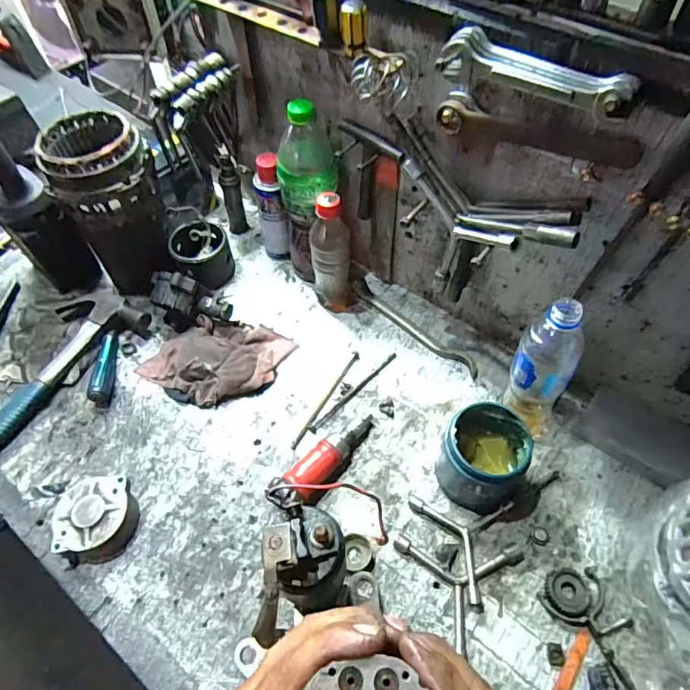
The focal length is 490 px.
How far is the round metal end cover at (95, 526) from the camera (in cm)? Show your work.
Edges: (96, 476), (96, 564)
Actual span ≈ 10.0 cm
Apparent span = 564 - 476 = 88 px
Depth = focal length · actual span / apparent span = 490 · 10.0 / 88 = 55.7 cm
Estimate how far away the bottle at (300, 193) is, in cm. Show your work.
Edges: (286, 106), (314, 282)
Actual span ≈ 24.8 cm
Apparent span = √((314 - 286)² + (282 - 106)²) = 178 px
Depth = focal length · actual span / apparent span = 490 · 24.8 / 178 = 68.3 cm
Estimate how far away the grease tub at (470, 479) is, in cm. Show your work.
Edges: (484, 402), (484, 515)
Actual span ≈ 12.8 cm
Apparent span = 515 - 402 = 113 px
Depth = focal length · actual span / apparent span = 490 · 12.8 / 113 = 55.5 cm
